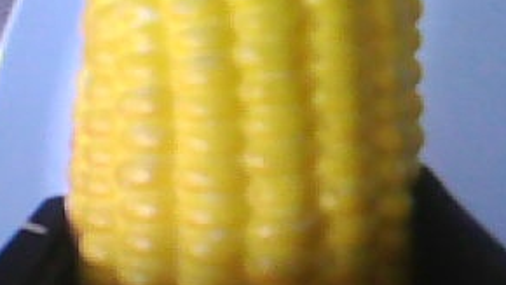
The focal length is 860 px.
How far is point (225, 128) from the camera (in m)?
0.09
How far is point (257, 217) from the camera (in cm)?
8.5
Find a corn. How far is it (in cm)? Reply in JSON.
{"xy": [248, 137], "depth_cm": 8.7}
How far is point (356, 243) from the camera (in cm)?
8.7
